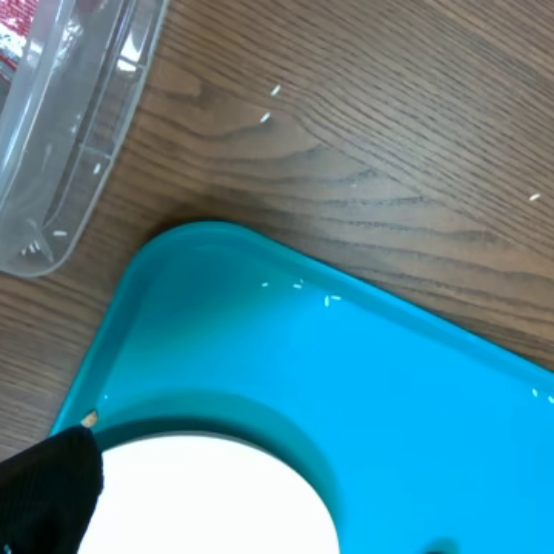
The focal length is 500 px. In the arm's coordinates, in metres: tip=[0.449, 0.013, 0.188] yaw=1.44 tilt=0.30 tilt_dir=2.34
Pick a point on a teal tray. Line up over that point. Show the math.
Teal tray: at (254, 348)
Going straight down, the gripper lands at: (274, 267)
Offset right in the picture: about -0.013 m
Offset up in the picture: about -0.048 m
Picture right, in the arm's axes = (cos(yaw), sin(yaw)) = (cos(1.44), sin(1.44)) = (0.130, 0.991)
Picture up, in the arm's axes = (-sin(yaw), cos(yaw)) = (-0.991, 0.130)
Move = offset right * picture right + offset up * picture up = -0.013 * (0.130, 0.991) + (-0.048) * (-0.991, 0.130) = (0.046, -0.019) m
Goal = tip + move = (0.449, 0.013) + (0.046, -0.019) = (0.495, -0.006) m
Distance to move = sqrt(0.046^2 + (-0.019)^2) = 0.050 m
Lined up to begin with (within 0.02 m)? 0.050 >= 0.02, so no
